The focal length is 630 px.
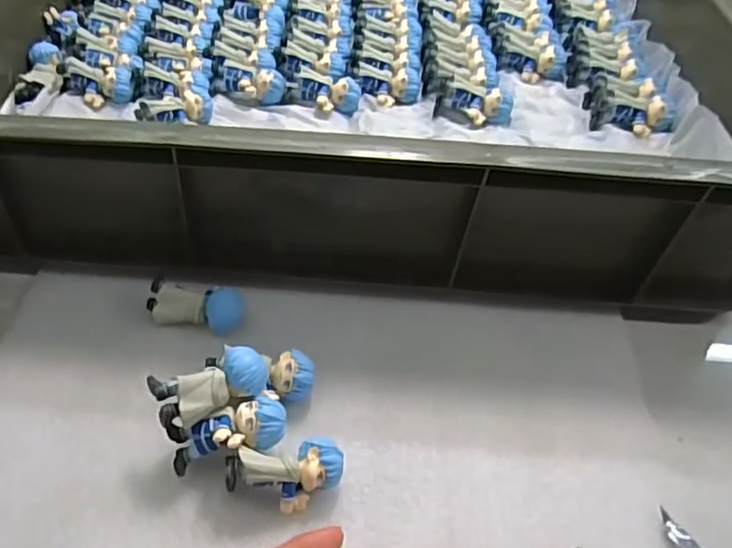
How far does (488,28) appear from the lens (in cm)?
61.3

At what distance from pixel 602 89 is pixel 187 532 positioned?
1.519 feet

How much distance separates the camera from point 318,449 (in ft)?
1.094

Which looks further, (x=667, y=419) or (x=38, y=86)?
(x=38, y=86)

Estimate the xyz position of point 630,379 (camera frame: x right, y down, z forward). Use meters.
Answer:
(0.164, 0.067, 0.420)

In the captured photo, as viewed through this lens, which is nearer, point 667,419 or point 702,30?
point 667,419

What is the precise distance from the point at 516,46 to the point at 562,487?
0.385 m

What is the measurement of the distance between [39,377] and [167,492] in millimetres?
114

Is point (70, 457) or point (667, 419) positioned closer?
point (70, 457)

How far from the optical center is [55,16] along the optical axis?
566mm

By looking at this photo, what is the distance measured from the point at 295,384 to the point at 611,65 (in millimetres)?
406

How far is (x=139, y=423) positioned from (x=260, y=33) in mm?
375

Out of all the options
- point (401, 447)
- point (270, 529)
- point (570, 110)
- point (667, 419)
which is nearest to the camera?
point (270, 529)

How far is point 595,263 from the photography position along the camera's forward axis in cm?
43.6

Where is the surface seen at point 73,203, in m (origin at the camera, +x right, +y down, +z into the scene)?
(-0.189, -0.045, 0.390)

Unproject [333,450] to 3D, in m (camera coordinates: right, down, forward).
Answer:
(-0.018, 0.095, 0.338)

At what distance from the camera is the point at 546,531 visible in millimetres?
345

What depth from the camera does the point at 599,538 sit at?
0.346 metres

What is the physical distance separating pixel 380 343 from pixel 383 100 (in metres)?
0.235

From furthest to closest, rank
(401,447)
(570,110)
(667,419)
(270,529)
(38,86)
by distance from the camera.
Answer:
(570,110) > (38,86) > (667,419) > (401,447) > (270,529)

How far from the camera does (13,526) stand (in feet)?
1.018

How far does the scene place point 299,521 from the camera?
0.336 metres

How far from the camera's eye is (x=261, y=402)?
0.341 meters
